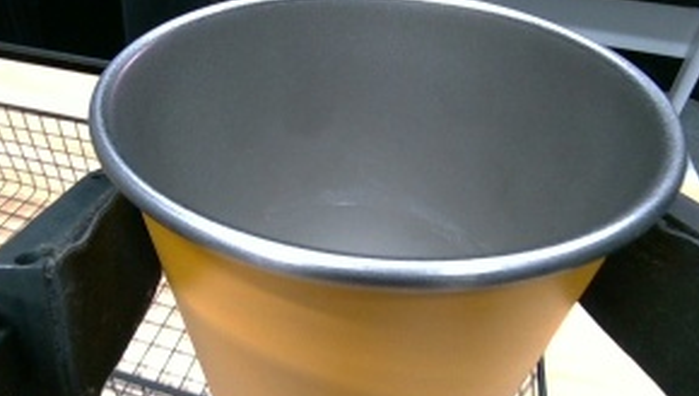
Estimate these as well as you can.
Query: what is distance of the spot at pixel (121, 30) to the camera
Result: 1456 millimeters
Query: Measure the straight-line distance from the spot at pixel (230, 184) to the spot at pixel (451, 240).
Result: 51 millimeters
Query: What's the difference between how far the spot at pixel (625, 3) is and how far the spot at pixel (331, 189) is from the camera?
Result: 1414 millimeters
Query: How far is the spot at pixel (249, 114) from me, looking through this camera?
Result: 102 millimeters
Query: Give me the range from the camera to the spot at pixel (451, 240).
Result: 119 millimeters
Query: From the camera's point of view, which is nearer: the spot at pixel (676, 88) or the spot at pixel (230, 184)?
Result: the spot at pixel (230, 184)
Query: Using depth, how far is the spot at pixel (625, 3) from the spot at pixel (249, 114)?
Result: 1747 millimeters
Query: how far is it the spot at pixel (121, 30) to the spot at pixel (331, 189)
Result: 1558 millimeters
